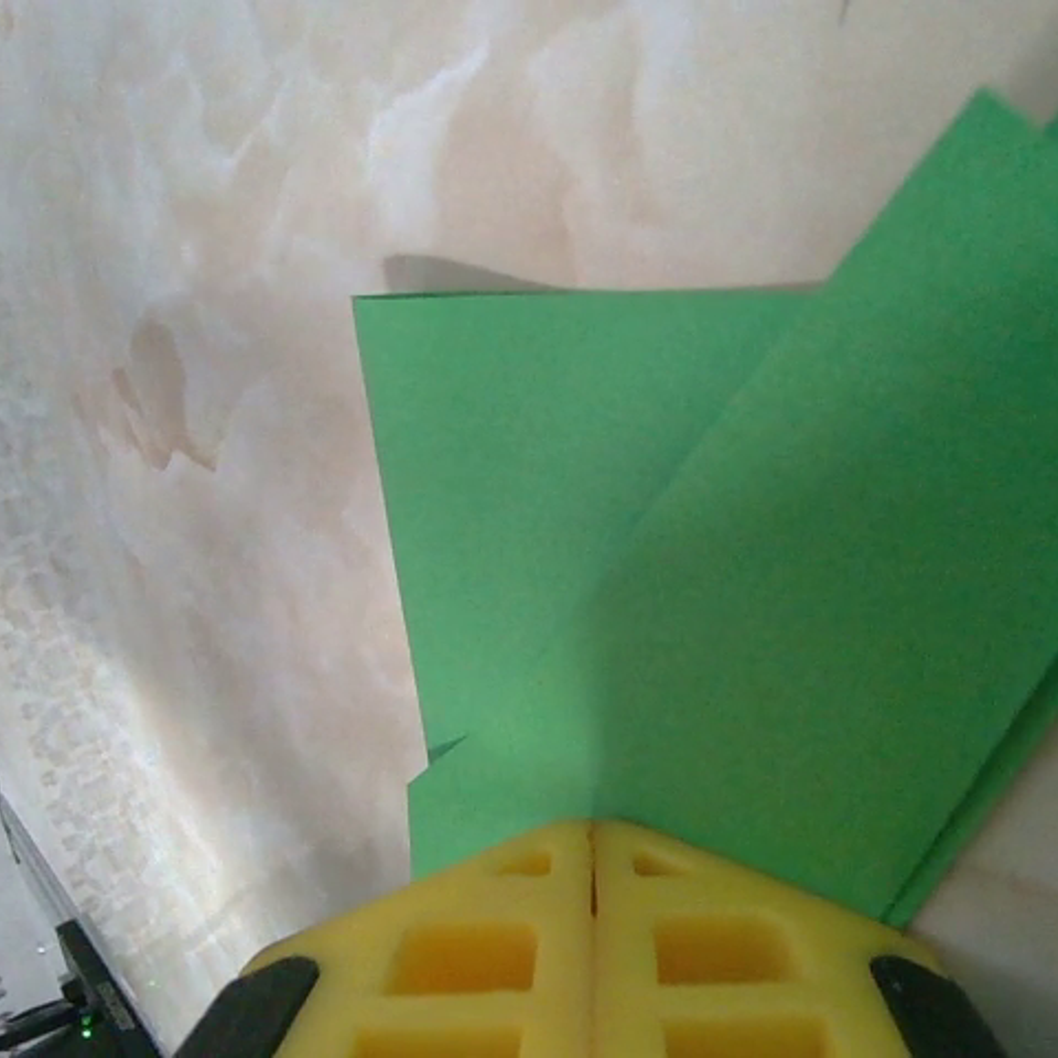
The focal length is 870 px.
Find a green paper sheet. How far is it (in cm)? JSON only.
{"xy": [858, 585], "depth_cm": 6.3}
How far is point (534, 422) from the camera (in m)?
0.082
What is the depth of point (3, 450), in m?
0.274
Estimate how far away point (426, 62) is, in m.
0.080
